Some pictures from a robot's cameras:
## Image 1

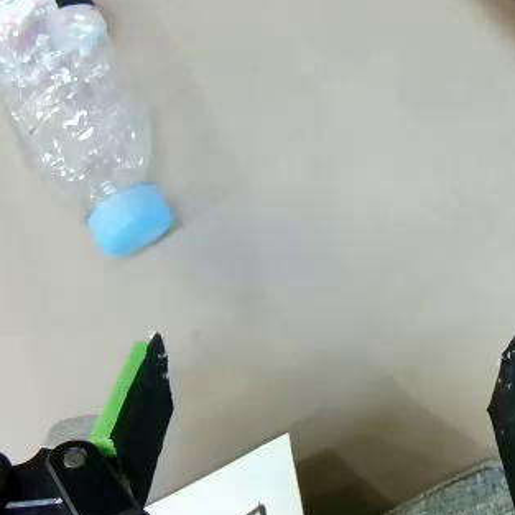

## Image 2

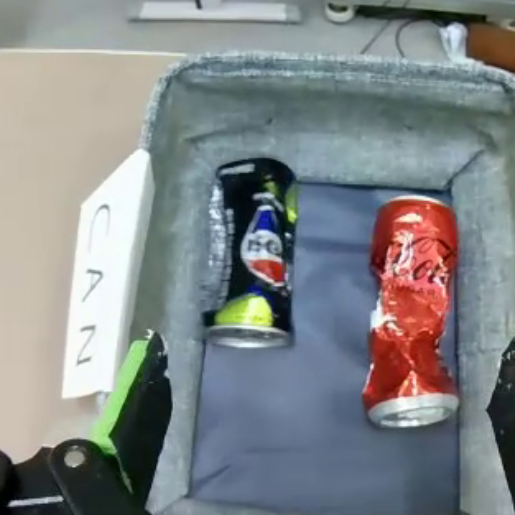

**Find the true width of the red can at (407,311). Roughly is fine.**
4 cm

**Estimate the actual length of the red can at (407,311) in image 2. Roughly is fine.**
14 cm

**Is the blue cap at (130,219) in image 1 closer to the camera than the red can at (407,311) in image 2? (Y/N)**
Y

